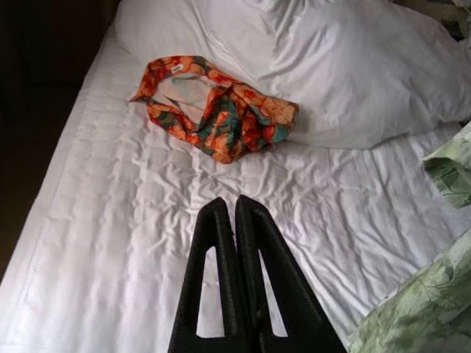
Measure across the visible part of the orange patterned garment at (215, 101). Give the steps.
Physical span ~ 20.4 cm
Edge pixels: (194, 146), (229, 75)
Span in pixels = sqrt((229 - 194)**2 + (146 - 75)**2) = 79 px
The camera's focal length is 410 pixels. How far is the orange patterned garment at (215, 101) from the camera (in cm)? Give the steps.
Depth = focal length * physical span / span in pixels = 410 * 20.4 / 79 = 105.9 cm
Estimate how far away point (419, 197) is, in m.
1.033
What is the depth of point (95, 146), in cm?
103.1
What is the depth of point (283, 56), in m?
1.059
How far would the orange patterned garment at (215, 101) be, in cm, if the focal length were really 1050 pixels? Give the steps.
Depth = focal length * physical span / span in pixels = 1050 * 20.4 / 79 = 271.1 cm
